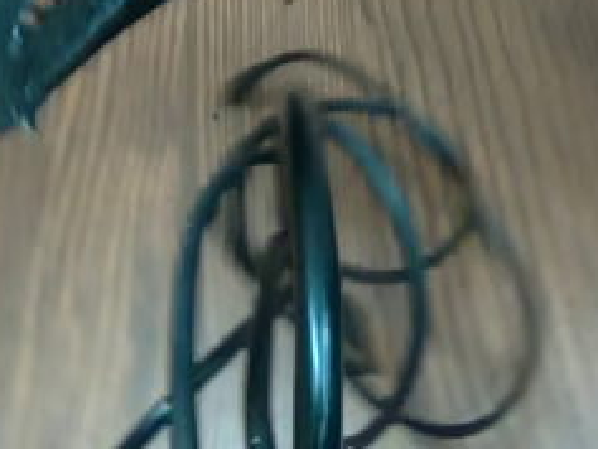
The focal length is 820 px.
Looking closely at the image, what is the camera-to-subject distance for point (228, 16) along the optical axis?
42.8 cm

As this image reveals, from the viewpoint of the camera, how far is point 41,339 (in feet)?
1.230

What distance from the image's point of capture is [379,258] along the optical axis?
351mm

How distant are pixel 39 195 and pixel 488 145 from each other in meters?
0.218

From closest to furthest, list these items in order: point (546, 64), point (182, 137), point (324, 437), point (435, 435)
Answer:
point (324, 437) → point (435, 435) → point (546, 64) → point (182, 137)

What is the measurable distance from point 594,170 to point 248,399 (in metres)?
0.173

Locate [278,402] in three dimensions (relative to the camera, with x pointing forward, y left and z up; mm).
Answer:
(333, 8, -72)

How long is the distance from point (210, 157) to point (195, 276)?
60mm

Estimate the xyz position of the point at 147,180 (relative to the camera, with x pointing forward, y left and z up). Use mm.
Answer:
(397, 72, 21)

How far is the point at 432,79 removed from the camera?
1.252 feet

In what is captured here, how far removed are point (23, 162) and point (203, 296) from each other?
129 mm

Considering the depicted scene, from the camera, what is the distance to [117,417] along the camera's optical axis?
35.0 cm

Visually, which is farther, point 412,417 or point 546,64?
point 546,64

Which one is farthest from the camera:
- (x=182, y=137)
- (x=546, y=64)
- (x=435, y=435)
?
(x=182, y=137)

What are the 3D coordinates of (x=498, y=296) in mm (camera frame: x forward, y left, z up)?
(331, -81, -29)

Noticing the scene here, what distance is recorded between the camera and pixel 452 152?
1.191 feet

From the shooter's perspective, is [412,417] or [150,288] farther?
[150,288]

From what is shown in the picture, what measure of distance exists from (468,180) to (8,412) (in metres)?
0.225

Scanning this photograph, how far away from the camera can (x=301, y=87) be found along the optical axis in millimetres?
396

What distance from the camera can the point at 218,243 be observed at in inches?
14.70

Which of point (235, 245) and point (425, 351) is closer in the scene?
point (425, 351)

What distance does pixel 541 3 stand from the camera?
38.4 centimetres

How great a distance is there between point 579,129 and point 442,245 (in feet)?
0.261
